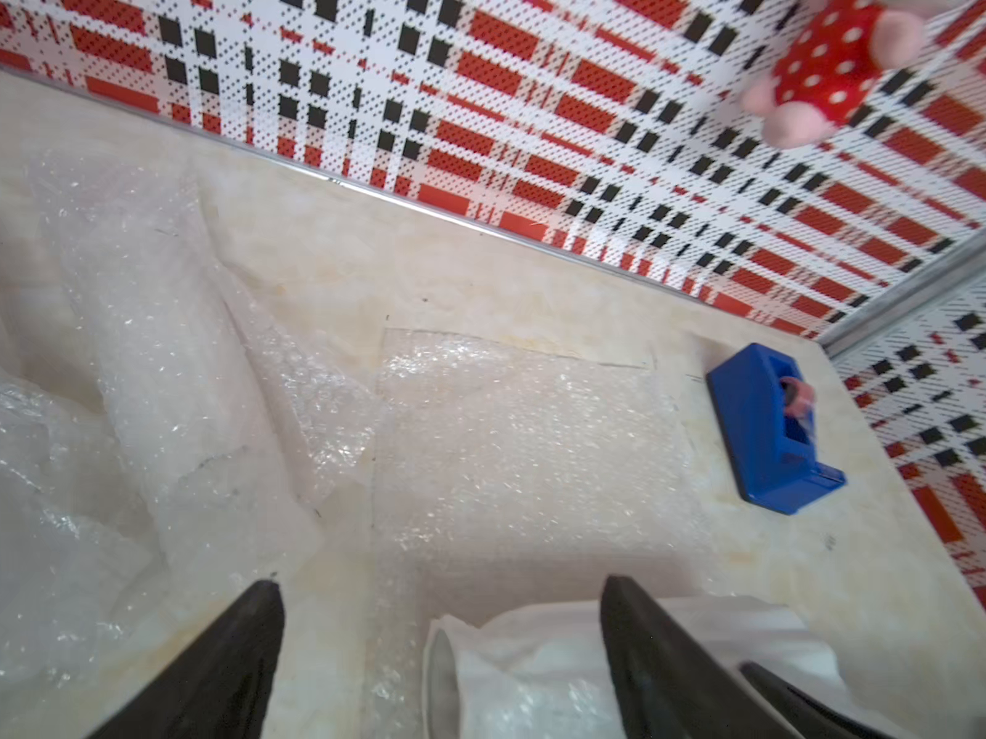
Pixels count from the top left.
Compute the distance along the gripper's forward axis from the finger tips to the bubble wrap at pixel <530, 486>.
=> around 196 mm
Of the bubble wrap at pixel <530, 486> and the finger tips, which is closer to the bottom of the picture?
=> the finger tips
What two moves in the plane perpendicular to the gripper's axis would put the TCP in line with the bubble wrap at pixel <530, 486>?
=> 75 mm right and 145 mm down
